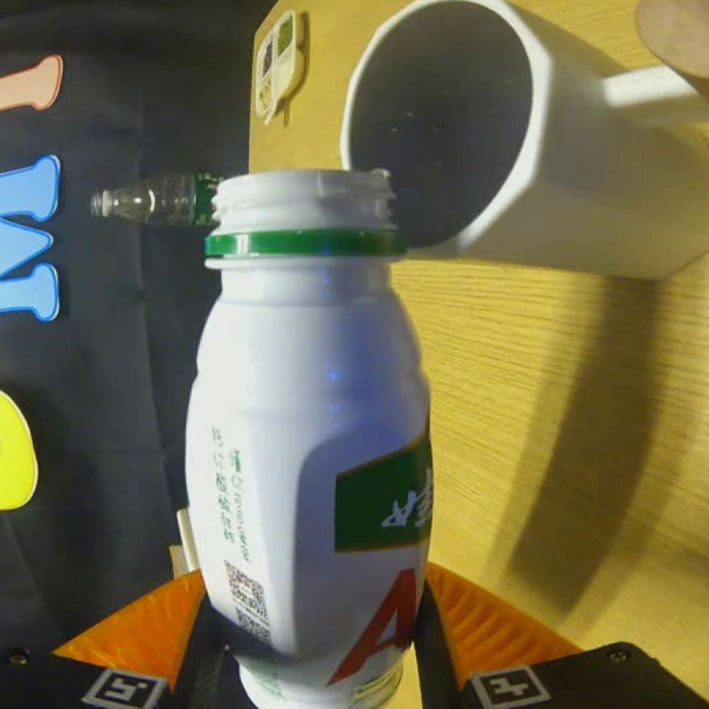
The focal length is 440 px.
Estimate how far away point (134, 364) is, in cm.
75.5
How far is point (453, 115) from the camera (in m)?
0.119
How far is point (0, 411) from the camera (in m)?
0.658
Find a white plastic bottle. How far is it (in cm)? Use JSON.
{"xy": [310, 467], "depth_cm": 7.5}
